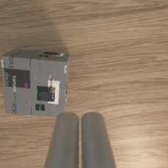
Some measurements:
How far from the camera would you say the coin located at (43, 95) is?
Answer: about 30cm
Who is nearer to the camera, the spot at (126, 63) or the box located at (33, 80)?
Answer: the box located at (33, 80)
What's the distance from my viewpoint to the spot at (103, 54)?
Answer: about 33cm
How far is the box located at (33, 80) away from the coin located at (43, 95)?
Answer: about 3cm
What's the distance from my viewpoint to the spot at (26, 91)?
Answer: about 30cm
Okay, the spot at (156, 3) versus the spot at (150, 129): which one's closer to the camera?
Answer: the spot at (156, 3)
